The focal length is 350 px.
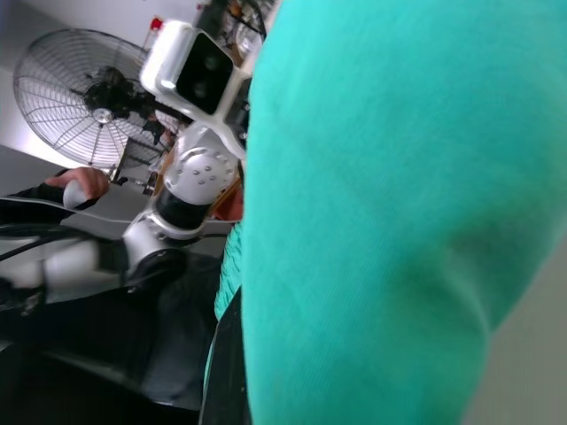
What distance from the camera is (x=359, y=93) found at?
0.067 meters

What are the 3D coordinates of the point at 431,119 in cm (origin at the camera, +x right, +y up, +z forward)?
(2.7, 1.7, 6.3)

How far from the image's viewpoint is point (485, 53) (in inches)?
2.49

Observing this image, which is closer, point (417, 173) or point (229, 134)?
point (417, 173)

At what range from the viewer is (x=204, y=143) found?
0.315 meters

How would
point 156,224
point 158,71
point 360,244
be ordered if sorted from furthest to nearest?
point 156,224 → point 158,71 → point 360,244

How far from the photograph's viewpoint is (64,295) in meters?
0.341

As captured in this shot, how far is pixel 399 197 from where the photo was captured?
0.062 metres

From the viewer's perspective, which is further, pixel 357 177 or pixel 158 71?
pixel 158 71

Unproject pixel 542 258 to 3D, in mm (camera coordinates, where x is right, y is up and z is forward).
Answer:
(58, -11, 78)

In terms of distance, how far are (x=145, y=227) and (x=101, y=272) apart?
6.3 centimetres

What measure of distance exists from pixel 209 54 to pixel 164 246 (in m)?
0.228

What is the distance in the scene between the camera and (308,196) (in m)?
0.065

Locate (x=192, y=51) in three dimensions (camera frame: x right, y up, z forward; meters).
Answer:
(-0.053, 0.093, 0.205)

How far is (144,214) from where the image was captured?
0.383 meters

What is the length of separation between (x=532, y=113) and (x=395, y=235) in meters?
0.035

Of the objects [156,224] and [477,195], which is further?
[156,224]

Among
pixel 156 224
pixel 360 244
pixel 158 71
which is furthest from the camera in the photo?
pixel 156 224

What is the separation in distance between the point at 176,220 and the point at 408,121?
1.083 ft

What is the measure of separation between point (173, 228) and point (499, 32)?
1.139 feet

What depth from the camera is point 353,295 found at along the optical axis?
6.1 cm

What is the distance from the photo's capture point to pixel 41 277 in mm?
326
